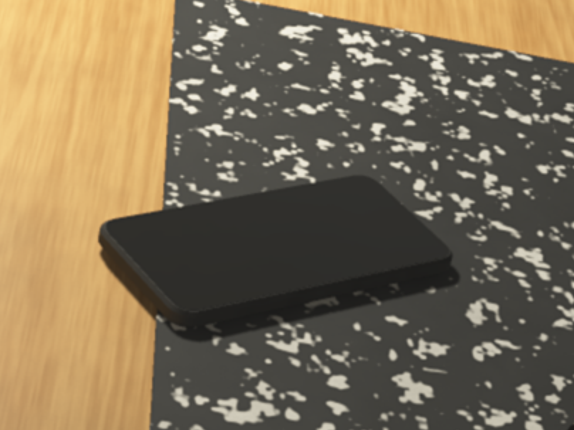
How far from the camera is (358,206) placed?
0.978m

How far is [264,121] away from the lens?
3.410 feet

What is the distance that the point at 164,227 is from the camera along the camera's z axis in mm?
931

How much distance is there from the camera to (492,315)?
3.098 feet

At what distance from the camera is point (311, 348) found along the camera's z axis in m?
0.896

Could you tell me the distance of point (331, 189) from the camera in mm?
985

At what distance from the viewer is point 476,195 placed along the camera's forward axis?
3.364 ft

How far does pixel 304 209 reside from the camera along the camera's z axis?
0.967 m

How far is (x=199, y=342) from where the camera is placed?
88.3 centimetres
